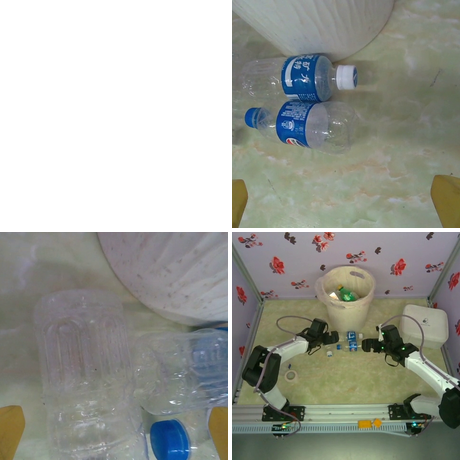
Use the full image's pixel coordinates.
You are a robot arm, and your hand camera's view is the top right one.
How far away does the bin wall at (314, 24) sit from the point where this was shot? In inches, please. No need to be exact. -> approx. 8 inches
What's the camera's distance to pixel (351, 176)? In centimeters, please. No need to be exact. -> approx. 23 centimeters
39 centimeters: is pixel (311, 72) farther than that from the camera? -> no
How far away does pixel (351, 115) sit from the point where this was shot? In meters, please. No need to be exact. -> approx. 0.21 meters
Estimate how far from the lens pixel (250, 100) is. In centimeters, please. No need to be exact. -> approx. 31 centimeters
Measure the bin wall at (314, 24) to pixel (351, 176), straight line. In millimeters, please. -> approx. 184 millimeters
